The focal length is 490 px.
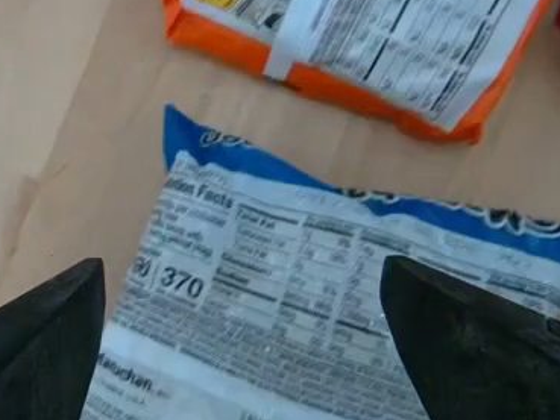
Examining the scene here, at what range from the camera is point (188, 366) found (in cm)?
12.8

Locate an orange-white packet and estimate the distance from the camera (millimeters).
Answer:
(380, 8), 145 millimeters

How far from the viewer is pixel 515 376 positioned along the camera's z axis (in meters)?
0.073

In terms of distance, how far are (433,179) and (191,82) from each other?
0.087 meters

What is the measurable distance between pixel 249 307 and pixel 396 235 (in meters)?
0.042

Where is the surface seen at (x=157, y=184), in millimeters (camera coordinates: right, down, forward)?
(-43, -9, 165)

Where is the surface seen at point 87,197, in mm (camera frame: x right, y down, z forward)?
(-67, -4, 164)

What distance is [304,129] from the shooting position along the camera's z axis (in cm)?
16.9

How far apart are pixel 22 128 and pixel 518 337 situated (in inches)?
6.28

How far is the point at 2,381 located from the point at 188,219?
0.268ft

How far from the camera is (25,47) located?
0.163 meters

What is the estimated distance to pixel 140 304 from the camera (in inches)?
5.24

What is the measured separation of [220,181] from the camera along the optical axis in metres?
0.138

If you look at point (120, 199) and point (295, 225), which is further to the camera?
point (120, 199)

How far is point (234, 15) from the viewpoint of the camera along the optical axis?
153 millimetres

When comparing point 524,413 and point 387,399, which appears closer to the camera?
point 524,413

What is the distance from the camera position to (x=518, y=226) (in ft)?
0.460

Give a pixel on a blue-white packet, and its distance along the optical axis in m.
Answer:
(366,319), 0.129 m

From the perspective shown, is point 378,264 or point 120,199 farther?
point 120,199
